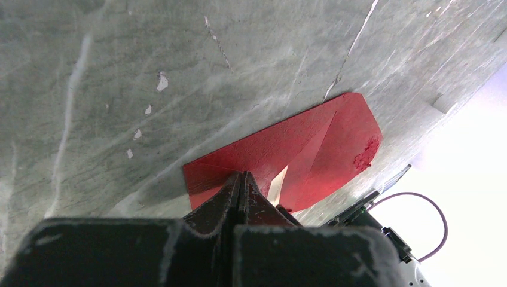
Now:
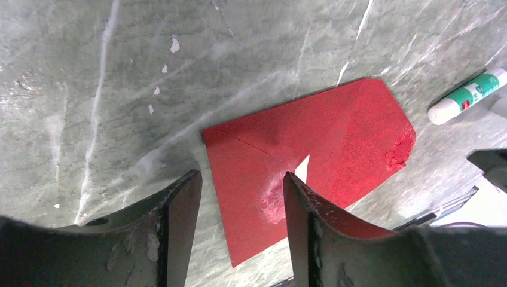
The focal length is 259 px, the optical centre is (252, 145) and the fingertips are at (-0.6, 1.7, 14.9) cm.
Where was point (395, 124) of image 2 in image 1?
[366, 130]
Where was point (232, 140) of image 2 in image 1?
[214, 169]
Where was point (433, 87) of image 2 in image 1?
[398, 93]
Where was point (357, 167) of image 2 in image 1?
[328, 171]
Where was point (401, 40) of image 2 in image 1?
[382, 56]
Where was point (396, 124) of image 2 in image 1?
[367, 130]
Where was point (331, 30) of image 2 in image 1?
[326, 52]
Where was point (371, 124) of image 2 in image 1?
[345, 132]
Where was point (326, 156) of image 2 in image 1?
[302, 165]
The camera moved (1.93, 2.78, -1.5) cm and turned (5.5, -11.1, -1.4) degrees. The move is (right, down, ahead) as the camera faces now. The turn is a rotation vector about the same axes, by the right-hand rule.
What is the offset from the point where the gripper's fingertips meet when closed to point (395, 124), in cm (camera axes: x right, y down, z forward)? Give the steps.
Match in image 1: (366, 130)
Lens distortion: small
Without the rotation = (366, 130) rotated by (-5.5, 11.1, 1.4) degrees = (432, 158)
Parallax in x = 432 − 395 = 37 px
Pixels from centre = 432 − 252 = 180 px
Depth = (focal length × move right − pixels from centre × move ahead) ÷ parallax = (259 × 1.93 − 180 × (-1.5)) ÷ 37 = (499.87 − (-270)) ÷ 37 = 769.87 ÷ 37 = 20.8 cm
Right of the camera = (x − centre x) × depth ÷ focal length = (395 − 252) × 20.8 ÷ 259 = 11.5 cm
Down from the camera = (y − centre y) × depth ÷ focal length = (124 − 145) × 20.8 ÷ 259 = -1.7 cm
Offset = (right, down, depth) − fingertips = (11.5, -1.7, 20.8) − (-0.6, 1.7, 14.9) = (12.1, -3.4, 5.9) cm
Is that point where the fingertips would close? no
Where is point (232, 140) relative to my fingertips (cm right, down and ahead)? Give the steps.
Match in image 1: (214, 169)
Lens distortion: small
Without the rotation = (214, 169) rotated by (-5.5, 11.1, 1.4) degrees = (263, 194)
Parallax in y = 194 − 140 = 54 px
Pixels from centre = 194 − 145 = 49 px
Depth = (focal length × move down − pixels from centre × move ahead) ÷ parallax = (259 × 2.78 − 49 × (-1.5)) ÷ 54 = (720.02 − (-73.5)) ÷ 54 = 793.52 ÷ 54 = 14.7 cm
Right of the camera = (x − centre x) × depth ÷ focal length = (232 − 252) × 14.7 ÷ 259 = -1.1 cm
Down from the camera = (y − centre y) × depth ÷ focal length = (140 − 145) × 14.7 ÷ 259 = -0.3 cm
Offset = (right, down, depth) − fingertips = (-1.1, -0.3, 14.7) − (-0.6, 1.7, 14.9) = (-0.5, -2.0, -0.2) cm
Is that point where the fingertips would close? maybe
